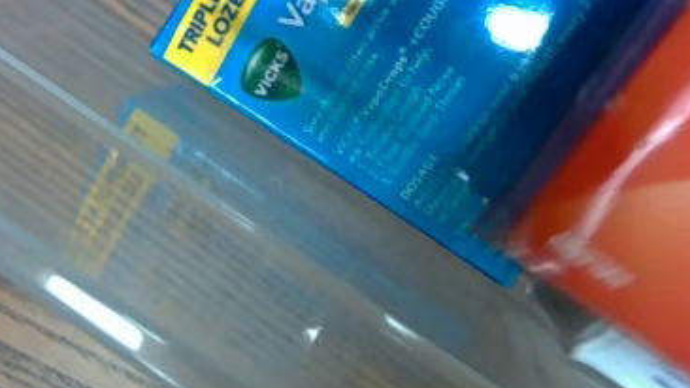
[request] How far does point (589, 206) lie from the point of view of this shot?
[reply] Roughly 69 mm from the viewpoint.
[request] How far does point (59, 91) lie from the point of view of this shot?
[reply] Roughly 153 mm from the viewpoint.
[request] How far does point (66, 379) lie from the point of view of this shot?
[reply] Roughly 167 mm from the viewpoint.
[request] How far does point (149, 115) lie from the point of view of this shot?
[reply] Roughly 152 mm from the viewpoint.
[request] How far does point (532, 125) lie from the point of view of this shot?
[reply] Roughly 100 mm from the viewpoint.
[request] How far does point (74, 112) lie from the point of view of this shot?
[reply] Roughly 153 mm from the viewpoint.
